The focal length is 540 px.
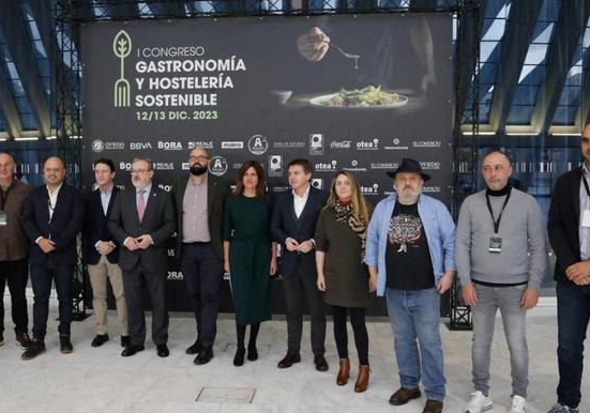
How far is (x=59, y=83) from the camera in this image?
18.0 ft

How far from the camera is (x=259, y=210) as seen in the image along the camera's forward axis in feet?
13.4

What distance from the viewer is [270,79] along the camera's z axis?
5.17m

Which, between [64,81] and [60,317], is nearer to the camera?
[60,317]

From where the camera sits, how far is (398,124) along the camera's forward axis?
5.11m

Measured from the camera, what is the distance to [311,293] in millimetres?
3987

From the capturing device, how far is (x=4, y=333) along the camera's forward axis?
16.0ft

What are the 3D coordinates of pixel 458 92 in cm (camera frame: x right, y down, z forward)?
(156, -109, 517)

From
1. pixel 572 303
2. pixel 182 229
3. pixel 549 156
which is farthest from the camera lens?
pixel 549 156

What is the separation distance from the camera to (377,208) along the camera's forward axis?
342 centimetres

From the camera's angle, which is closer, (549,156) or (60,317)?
(60,317)

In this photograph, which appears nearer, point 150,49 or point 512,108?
point 150,49

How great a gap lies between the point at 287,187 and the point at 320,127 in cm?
66

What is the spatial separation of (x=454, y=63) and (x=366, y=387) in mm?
3450

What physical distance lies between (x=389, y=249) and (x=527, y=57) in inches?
170

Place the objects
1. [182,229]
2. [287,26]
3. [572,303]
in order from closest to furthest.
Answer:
[572,303] → [182,229] → [287,26]

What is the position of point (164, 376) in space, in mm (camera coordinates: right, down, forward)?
(-953, 1234, 3891)

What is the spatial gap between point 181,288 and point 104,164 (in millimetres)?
1533

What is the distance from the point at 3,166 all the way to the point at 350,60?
323 centimetres

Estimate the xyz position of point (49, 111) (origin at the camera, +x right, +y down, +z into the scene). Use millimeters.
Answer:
(-3080, -1190, 6530)

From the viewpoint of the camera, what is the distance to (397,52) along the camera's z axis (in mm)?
5094

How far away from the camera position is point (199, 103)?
5.20 metres

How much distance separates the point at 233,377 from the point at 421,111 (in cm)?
294
